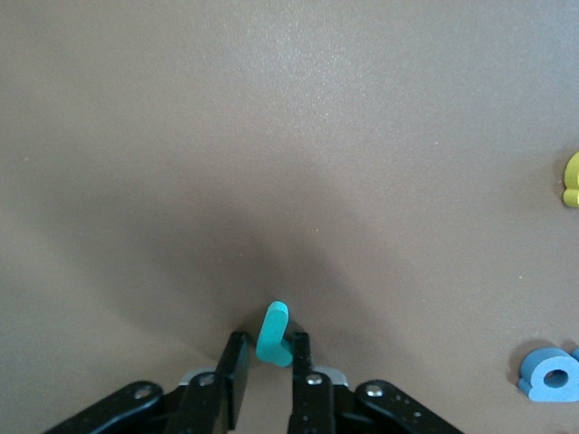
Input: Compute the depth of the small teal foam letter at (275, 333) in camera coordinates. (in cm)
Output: 14.4 cm or so.
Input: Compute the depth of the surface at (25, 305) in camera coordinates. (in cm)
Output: 14.9 cm or so.
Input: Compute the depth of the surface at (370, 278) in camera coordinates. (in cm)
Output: 15.2 cm or so.
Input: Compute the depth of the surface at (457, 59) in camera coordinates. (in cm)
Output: 13.6 cm or so.
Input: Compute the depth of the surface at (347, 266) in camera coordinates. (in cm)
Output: 15.1 cm or so.
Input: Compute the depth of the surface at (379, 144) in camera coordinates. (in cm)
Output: 14.1 cm or so.
